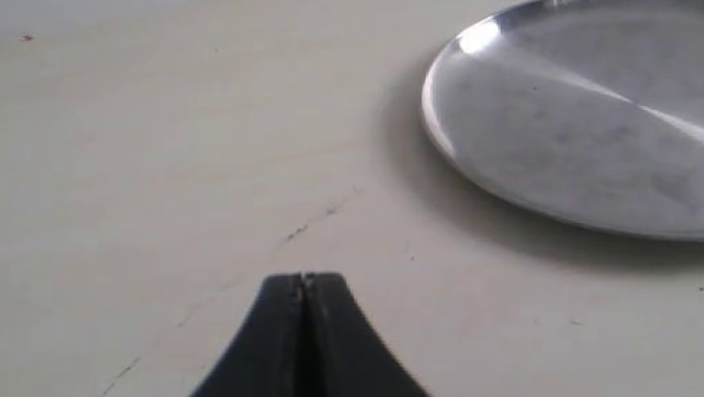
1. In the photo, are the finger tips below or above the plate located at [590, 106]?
The finger tips appear below the plate located at [590, 106] in the photo.
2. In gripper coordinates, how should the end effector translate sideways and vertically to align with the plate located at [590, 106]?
Shift 0.182 m right and 0.058 m down.
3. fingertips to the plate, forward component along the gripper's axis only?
0.309 m forward.
